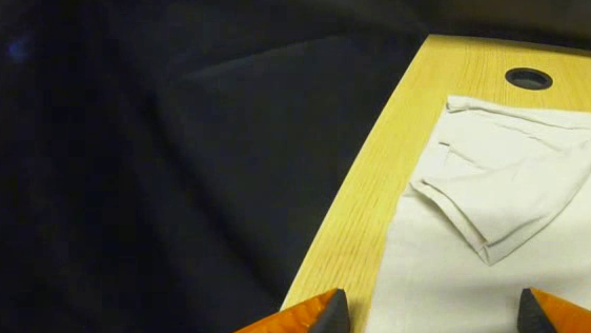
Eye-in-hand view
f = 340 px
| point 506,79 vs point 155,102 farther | point 155,102 |
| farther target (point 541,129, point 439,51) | point 439,51 |
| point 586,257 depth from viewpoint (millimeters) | 125 |
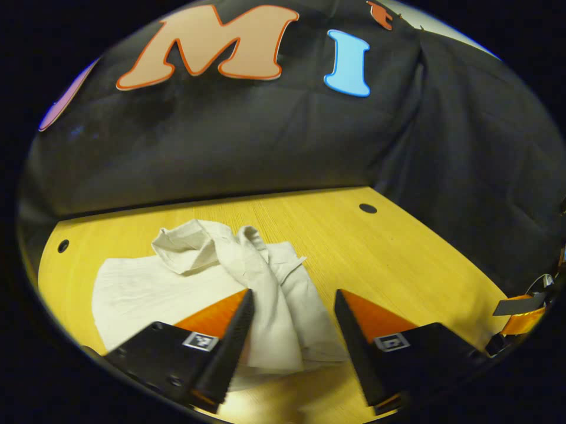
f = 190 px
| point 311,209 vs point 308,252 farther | point 311,209 |
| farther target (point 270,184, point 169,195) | point 270,184 |
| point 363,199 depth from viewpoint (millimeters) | 569 |
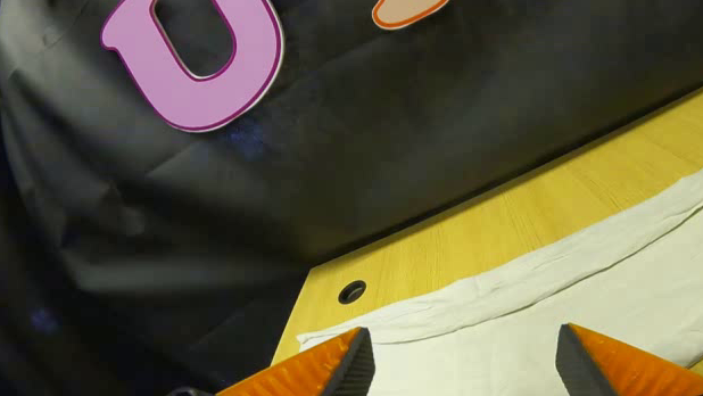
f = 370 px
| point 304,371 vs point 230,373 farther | point 230,373 |
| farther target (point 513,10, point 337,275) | point 337,275 |
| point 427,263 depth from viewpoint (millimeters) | 502 |
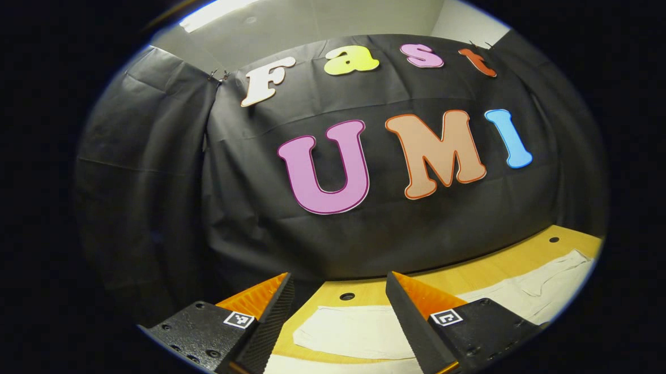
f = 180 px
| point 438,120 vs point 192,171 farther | point 192,171 |
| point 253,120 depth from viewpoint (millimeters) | 665 |
